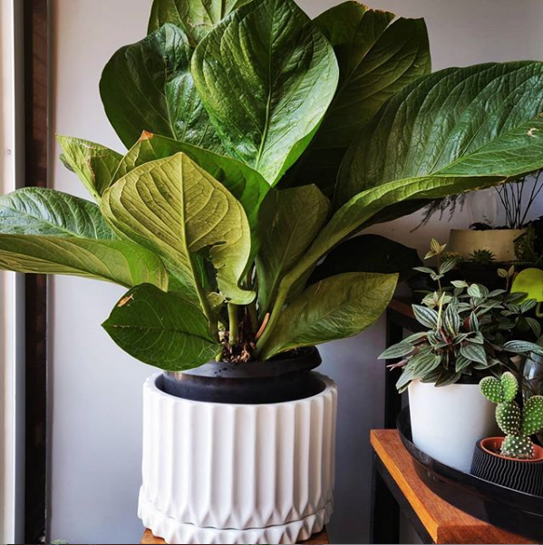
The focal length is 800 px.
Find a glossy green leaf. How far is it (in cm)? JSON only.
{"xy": [209, 163], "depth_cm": 72.3}
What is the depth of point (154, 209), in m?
0.733
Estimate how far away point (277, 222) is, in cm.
83.6
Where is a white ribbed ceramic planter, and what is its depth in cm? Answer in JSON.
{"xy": [237, 468], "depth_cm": 81.9}
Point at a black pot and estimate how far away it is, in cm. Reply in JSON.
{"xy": [249, 380], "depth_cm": 83.7}
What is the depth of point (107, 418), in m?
1.163
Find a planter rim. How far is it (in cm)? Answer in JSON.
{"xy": [171, 397], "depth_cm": 83.6}
